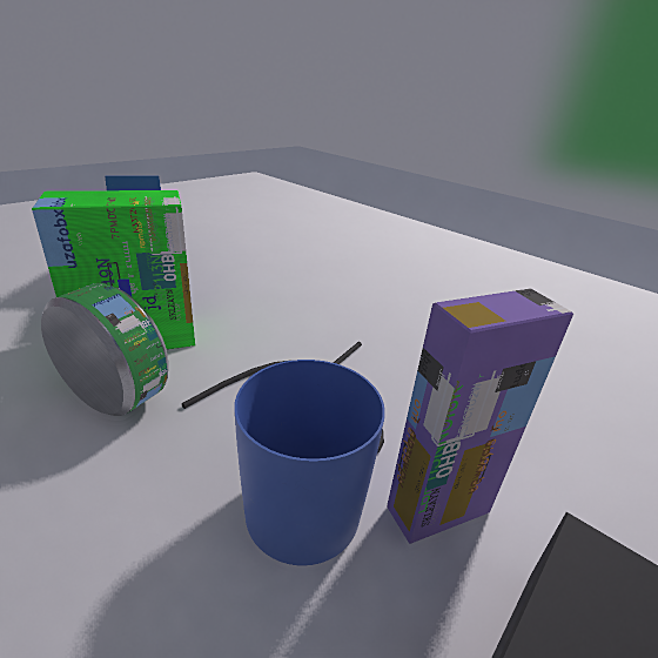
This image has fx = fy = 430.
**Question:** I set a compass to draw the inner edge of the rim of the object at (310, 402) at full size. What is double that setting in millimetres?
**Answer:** 68

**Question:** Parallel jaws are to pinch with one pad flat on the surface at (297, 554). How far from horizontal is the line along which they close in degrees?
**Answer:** 3

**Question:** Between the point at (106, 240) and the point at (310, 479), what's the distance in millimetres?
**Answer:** 231

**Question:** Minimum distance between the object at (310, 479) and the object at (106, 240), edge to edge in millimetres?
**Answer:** 149

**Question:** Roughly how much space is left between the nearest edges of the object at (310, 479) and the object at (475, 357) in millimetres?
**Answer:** 13

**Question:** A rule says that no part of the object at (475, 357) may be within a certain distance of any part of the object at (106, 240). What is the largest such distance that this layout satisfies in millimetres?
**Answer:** 211

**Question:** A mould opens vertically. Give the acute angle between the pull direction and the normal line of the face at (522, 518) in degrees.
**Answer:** 0

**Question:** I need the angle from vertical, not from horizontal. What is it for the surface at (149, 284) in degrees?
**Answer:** 0

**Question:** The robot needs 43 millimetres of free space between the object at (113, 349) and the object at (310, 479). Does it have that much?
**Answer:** yes

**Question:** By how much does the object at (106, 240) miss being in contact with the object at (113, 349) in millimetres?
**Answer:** 15

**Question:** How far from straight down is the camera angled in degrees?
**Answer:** 59

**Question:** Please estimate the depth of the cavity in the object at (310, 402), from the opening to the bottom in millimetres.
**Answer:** 76

